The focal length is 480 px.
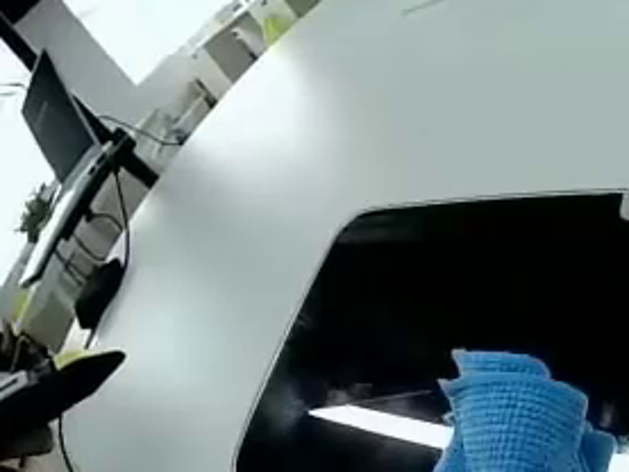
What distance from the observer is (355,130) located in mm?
361

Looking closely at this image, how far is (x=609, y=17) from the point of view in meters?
0.26

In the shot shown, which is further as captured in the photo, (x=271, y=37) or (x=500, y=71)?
(x=271, y=37)

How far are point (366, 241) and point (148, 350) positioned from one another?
0.772 ft

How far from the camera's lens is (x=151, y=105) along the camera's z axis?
4558 mm

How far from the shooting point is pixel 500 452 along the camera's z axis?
9.1 cm

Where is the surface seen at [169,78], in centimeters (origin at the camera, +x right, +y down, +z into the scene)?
(-159.4, -160.9, 460.8)

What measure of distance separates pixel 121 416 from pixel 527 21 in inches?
17.58

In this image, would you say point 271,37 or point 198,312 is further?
point 271,37

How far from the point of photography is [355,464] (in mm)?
164

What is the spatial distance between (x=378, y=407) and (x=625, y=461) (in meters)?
0.10

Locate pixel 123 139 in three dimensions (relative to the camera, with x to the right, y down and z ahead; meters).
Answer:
(-0.421, -0.211, 0.956)

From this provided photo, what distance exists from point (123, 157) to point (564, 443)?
1029 millimetres

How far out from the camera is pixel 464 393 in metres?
0.11

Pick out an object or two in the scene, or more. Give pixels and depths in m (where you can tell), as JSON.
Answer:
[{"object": "mirror", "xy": [566, 355]}, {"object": "blue cleaning cloth", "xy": [516, 450], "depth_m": 0.089}]

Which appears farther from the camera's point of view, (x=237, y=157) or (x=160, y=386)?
(x=237, y=157)

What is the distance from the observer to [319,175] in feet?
1.14

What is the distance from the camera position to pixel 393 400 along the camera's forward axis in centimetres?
16.9
